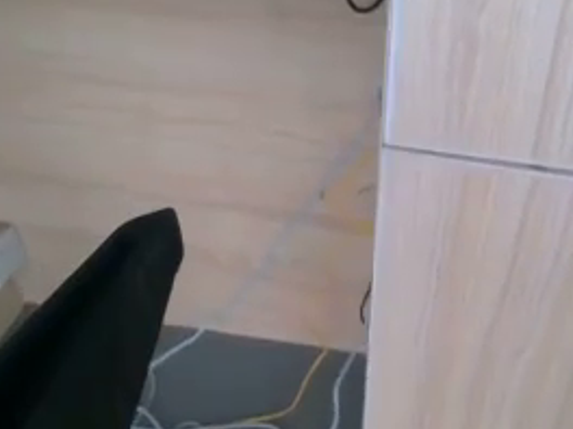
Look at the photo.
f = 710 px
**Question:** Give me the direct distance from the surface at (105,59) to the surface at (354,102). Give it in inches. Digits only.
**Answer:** 13.7

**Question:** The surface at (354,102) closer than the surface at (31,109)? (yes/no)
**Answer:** yes

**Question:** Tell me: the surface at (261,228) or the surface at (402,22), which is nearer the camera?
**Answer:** surface at (402,22)

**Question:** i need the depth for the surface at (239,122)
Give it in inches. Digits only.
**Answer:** 41.5

